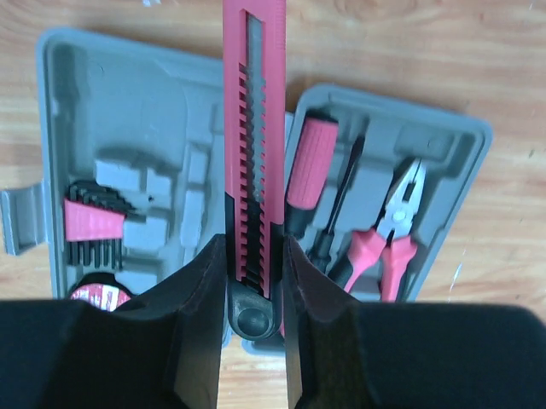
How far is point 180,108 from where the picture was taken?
193mm

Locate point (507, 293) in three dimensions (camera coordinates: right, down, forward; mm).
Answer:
(208, 80, 288)

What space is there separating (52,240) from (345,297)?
0.190 m

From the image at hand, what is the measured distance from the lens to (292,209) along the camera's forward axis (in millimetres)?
207

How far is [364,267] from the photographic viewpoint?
227mm

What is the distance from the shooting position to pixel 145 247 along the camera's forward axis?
212 millimetres

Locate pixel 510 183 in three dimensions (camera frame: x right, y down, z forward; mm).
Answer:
(176, -14, 241)

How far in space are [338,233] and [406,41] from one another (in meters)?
0.124

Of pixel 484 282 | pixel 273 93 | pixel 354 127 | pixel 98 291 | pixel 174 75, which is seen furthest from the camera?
pixel 484 282

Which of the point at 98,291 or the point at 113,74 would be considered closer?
the point at 113,74

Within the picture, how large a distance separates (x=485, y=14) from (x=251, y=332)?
217 millimetres

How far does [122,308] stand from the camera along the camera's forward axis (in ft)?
0.236

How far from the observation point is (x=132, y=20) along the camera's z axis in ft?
0.576

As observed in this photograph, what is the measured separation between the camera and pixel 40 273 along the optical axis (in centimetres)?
23.6

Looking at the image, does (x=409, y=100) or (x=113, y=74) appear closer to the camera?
(x=113, y=74)

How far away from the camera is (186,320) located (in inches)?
2.65

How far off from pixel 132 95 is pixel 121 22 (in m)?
0.037

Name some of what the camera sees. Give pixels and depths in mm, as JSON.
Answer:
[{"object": "pink-handled screwdriver", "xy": [309, 166], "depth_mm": 193}, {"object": "pink hex-key holder", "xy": [90, 217], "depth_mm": 202}, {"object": "thin black screwdriver", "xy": [341, 200], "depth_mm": 209}, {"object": "round tape", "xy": [95, 294], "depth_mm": 222}, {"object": "pink-and-black knife", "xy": [254, 128], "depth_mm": 128}]
